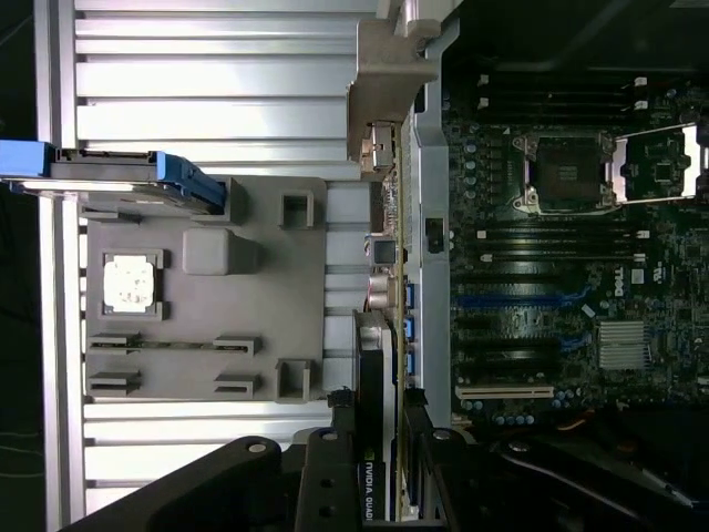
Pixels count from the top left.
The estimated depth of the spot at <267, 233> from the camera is 40.4 centimetres.
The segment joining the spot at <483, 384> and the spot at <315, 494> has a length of 34.4 centimetres.
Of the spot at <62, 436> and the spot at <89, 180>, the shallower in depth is the spot at <89, 180>.
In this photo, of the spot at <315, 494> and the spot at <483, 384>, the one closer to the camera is the spot at <315, 494>.
